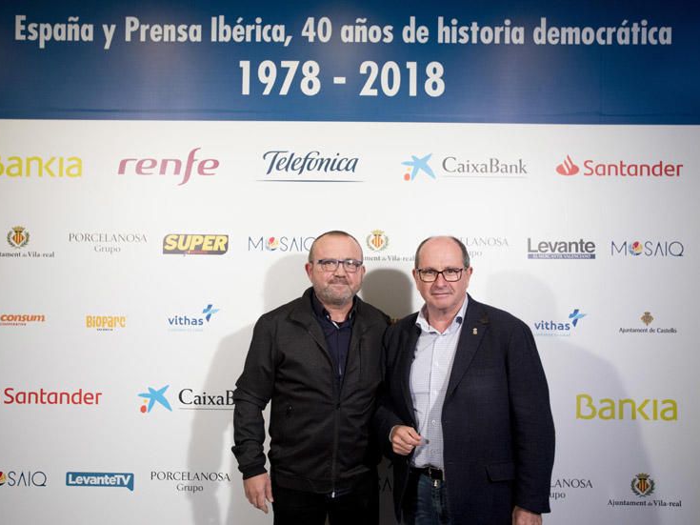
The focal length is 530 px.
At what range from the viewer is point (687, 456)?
2703 mm

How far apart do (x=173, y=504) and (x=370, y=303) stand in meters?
1.45

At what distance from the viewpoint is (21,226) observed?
2733 millimetres

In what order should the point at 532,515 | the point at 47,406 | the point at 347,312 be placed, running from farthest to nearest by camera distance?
the point at 47,406 → the point at 347,312 → the point at 532,515

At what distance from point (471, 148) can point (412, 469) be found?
1635mm

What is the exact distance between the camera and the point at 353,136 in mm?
2751

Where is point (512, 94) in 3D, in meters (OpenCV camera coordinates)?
(0.85, -0.88, 2.78)

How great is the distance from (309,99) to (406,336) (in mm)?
1420

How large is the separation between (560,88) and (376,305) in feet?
4.88

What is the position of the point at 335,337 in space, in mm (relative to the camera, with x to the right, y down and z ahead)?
(-59, 310, 2173)

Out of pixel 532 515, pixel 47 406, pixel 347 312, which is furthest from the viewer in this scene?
pixel 47 406

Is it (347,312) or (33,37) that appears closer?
(347,312)

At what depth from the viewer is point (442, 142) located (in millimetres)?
2752

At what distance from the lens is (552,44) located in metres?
2.79

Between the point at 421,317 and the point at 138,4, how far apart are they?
7.37ft

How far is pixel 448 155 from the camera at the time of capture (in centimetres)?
275

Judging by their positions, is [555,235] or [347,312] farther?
[555,235]

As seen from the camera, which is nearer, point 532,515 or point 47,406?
point 532,515

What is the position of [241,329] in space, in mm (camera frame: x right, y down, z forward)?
(-564, 346, 2730)

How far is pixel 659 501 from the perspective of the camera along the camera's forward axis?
270 centimetres

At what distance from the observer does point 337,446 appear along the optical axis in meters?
2.08

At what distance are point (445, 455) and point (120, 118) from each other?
7.54 feet

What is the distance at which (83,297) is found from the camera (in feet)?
8.92
